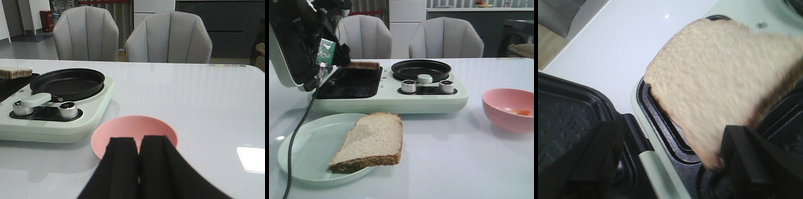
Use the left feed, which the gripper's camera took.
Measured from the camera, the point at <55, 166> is 0.373 m away.
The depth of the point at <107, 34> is 1.704 m.
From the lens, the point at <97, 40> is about 1.767 m away.
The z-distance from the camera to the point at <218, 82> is 0.696 m.
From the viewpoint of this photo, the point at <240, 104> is 0.563 m away.
